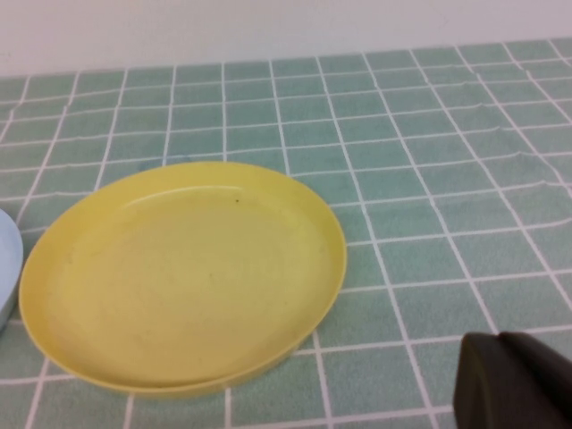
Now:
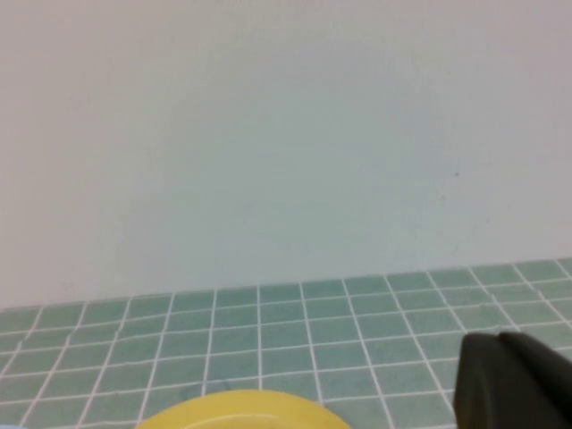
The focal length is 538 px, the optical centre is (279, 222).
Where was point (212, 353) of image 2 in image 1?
[172, 130]
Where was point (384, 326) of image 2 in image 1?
[359, 105]
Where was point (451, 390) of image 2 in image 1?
[424, 164]
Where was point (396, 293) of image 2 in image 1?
[375, 72]
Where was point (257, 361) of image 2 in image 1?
[222, 138]
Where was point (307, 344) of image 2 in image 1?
[276, 122]
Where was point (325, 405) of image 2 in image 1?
[294, 178]
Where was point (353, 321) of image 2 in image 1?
[326, 100]
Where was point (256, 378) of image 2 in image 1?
[221, 154]
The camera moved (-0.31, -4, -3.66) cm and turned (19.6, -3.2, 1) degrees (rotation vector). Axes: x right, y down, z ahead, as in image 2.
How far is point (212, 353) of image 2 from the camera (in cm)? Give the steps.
In image 1: (172, 130)
Lens distortion: small
With the camera's turn undone = (172, 130) rotated by (-19.6, 3.2, -1) degrees = (203, 318)
Shift in y = 318 - 353 = -35 px
Pixels from centre = 318 - 222 = 96 px
Depth = (focal length * move down - pixels from centre * move ahead) / shift = (538 * (-4) - 96 * (-3.66)) / (-35) = (-2152 - (-351.36)) / (-35) = -1800.64 / (-35) = 51.4 cm
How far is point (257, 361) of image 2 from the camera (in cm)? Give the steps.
In image 1: (222, 138)
Lens distortion: small
With the camera's turn undone = (222, 138) rotated by (-19.6, 3.2, -1) degrees = (252, 325)
Shift in y = 325 - 361 = -36 px
Pixels from centre = 325 - 222 = 103 px
Depth = (focal length * move down - pixels from centre * move ahead) / shift = (538 * (-4) - 103 * (-3.66)) / (-36) = (-2152 - (-376.98)) / (-36) = -1775.02 / (-36) = 49.3 cm
